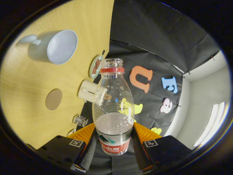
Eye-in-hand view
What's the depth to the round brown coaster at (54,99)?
roughly 26.3 cm

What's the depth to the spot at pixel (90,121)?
roughly 74.0 cm

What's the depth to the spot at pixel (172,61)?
roughly 99.4 cm

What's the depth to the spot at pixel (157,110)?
roughly 97.1 cm

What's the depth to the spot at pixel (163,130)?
roughly 98.9 cm

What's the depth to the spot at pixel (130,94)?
roughly 10.2 cm

